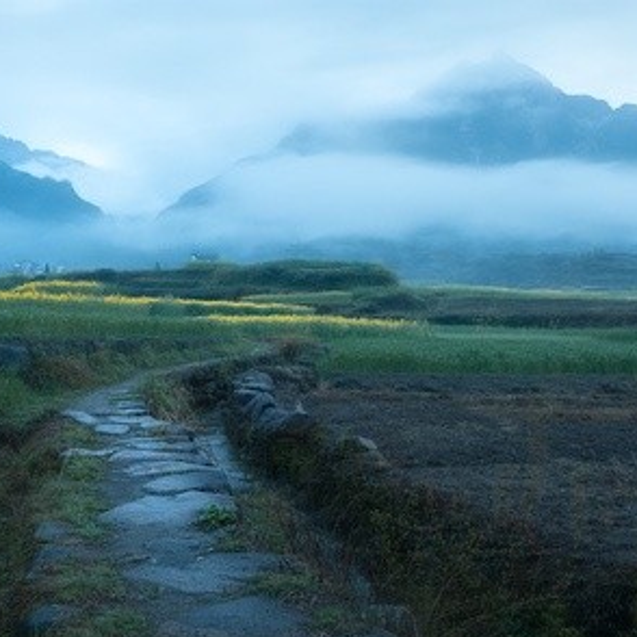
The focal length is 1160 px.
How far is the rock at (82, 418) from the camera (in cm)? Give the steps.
Edges: (63, 411), (98, 423)
Real size ≈ 37.6 cm
Size in pixels = √((98 - 63)² + (423 - 411)²) = 37 px
Distance = focal length · real size / size in pixels = 1160 · 37.6 / 37 = 1178.8 cm
